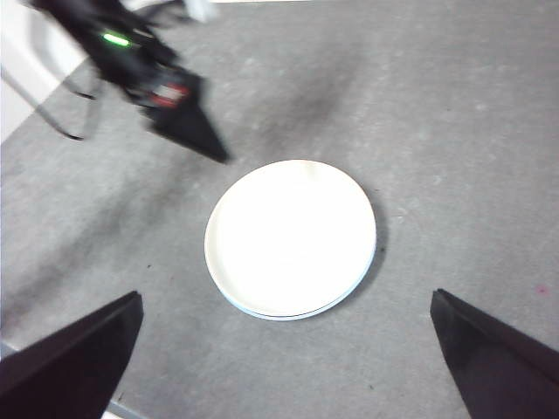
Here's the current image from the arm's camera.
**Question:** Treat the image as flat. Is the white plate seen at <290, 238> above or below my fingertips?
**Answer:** above

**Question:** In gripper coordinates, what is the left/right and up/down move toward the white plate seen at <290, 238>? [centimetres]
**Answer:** 0.4 right, 13.8 down

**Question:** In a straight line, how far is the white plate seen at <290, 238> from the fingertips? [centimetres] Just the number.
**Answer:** 36.0

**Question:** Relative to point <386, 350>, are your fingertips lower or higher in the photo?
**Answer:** higher

